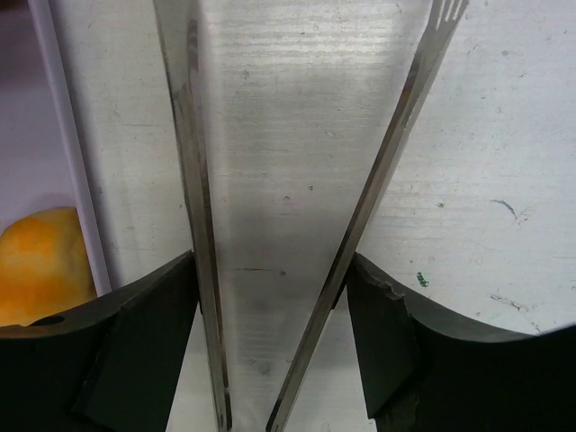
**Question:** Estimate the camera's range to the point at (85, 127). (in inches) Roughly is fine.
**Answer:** 5in.

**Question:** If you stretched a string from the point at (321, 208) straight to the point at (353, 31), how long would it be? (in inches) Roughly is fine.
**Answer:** 3in.

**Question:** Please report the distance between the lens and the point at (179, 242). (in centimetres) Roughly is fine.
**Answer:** 16cm.

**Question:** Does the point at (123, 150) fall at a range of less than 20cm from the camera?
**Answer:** Yes.

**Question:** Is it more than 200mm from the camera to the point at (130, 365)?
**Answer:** No.

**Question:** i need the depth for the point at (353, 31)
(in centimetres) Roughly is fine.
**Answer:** 12cm.

